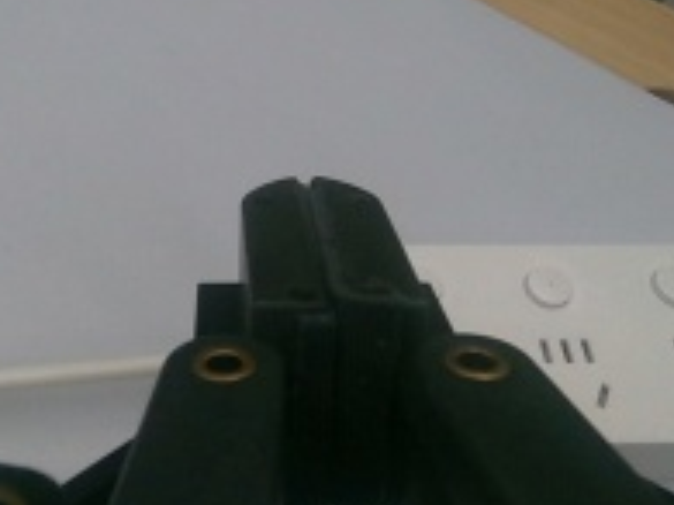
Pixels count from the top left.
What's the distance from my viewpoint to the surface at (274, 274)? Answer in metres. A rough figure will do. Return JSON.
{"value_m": 0.08}
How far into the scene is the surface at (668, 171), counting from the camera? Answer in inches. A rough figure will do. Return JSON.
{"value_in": 13}
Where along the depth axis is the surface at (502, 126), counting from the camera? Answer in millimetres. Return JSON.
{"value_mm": 336}
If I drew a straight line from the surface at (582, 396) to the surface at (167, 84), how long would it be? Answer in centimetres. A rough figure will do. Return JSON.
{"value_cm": 20}
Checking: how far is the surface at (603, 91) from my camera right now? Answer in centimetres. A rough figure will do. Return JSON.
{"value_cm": 36}
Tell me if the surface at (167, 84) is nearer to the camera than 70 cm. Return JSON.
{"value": true}
